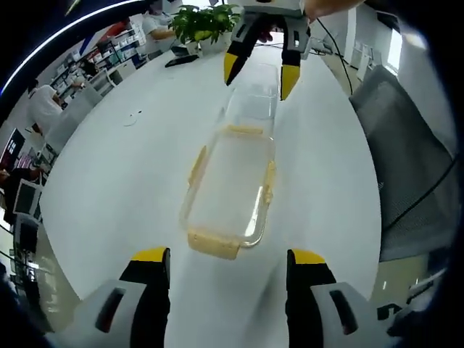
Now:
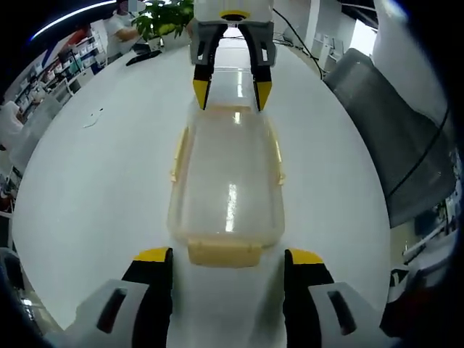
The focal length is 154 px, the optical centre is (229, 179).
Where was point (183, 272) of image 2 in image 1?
[180, 254]
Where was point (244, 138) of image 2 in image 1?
[251, 159]
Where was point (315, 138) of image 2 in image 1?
[319, 165]
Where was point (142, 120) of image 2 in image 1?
[173, 129]
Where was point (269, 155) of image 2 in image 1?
[268, 177]
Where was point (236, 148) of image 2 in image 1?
[242, 167]
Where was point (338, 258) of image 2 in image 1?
hidden
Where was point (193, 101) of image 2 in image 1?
[217, 116]
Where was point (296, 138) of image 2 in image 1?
[300, 163]
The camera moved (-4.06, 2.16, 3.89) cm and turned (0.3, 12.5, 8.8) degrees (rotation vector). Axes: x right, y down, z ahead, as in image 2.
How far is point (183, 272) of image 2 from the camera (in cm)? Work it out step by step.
Same point in image 1: (180, 254)
Lens distortion: too large to triangulate
Estimated depth ≈ 11.8 cm
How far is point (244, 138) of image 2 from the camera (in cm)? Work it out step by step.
Same point in image 1: (251, 159)
Lens distortion: small
Without the rotation = (251, 159) rotated by (-0.3, -12.5, -8.8) degrees = (214, 159)
Shift in x = 214 - 244 = -30 px
Pixels from centre = 214 - 229 = -15 px
Depth = (focal length · move right - pixels from centre · move ahead) / shift = (154 · (-4.06) - (-15) · 3.89) / (-30) = (-625.24 - (-58.35)) / (-30) = -566.89 / (-30) = 18.9 cm
